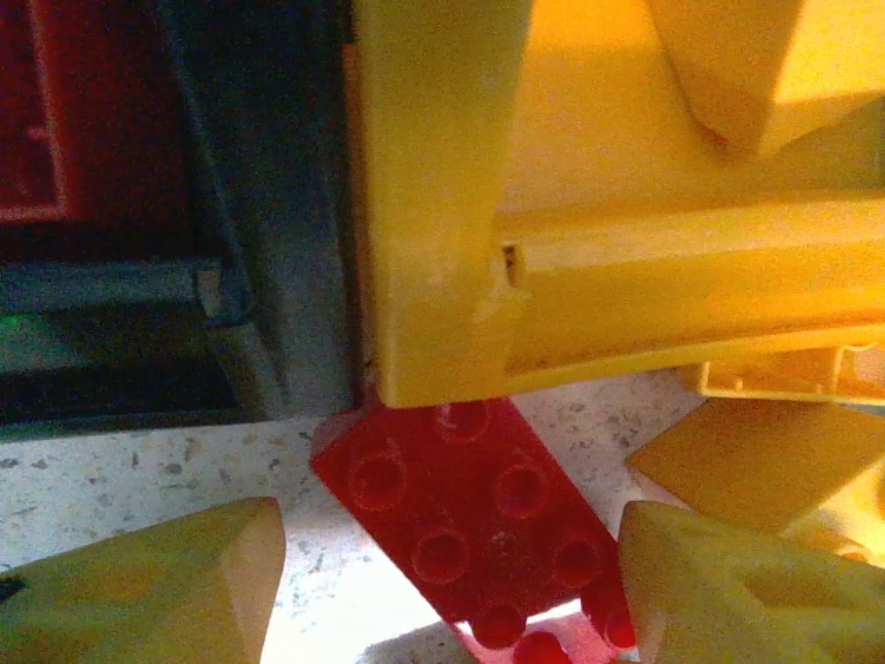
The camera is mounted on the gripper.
**If the camera swivels sideways, in which direction, left or right, is the black bin near (111, 208) lost before it is ever centred?**
right

**The black bin near (111, 208) would vanish from the frame earliest under a pan in which direction, left or right?**
right

